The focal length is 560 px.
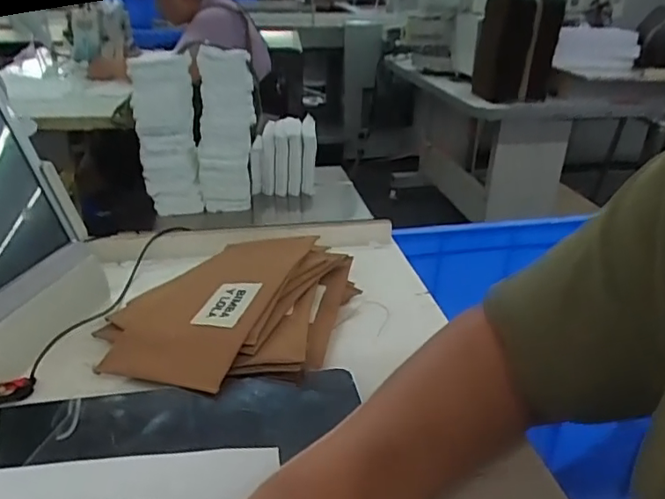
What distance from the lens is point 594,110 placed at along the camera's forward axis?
198.5 centimetres

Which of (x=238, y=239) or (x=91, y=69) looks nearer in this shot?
(x=238, y=239)

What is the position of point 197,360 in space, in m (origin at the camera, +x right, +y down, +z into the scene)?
(-0.101, 0.083, 0.424)

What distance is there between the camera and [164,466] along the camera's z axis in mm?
351

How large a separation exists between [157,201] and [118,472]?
1.298 m

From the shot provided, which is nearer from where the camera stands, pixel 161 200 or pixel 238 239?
pixel 238 239

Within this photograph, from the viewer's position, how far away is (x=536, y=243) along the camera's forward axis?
845 mm

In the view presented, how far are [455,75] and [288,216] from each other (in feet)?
3.368

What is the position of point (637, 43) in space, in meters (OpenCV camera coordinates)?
(1.109, -0.750, 2.054)

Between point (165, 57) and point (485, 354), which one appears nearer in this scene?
point (485, 354)

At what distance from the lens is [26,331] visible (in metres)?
0.461

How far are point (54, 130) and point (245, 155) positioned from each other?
57.8cm

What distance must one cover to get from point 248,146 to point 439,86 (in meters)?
0.958

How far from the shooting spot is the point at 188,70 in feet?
5.234

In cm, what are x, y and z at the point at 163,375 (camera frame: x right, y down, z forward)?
(-12.6, 9.4, 42.0)

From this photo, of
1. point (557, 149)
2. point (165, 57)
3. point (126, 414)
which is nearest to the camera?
point (126, 414)

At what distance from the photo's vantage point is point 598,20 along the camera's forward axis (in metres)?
2.324

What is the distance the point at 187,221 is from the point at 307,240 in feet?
3.618

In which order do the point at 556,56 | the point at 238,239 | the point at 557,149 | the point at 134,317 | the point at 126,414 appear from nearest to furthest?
the point at 126,414 → the point at 134,317 → the point at 238,239 → the point at 556,56 → the point at 557,149

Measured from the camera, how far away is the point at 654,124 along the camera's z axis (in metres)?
2.553

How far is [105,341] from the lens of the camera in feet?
1.585

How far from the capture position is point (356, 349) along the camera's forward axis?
498 millimetres

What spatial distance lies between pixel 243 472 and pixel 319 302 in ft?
0.636
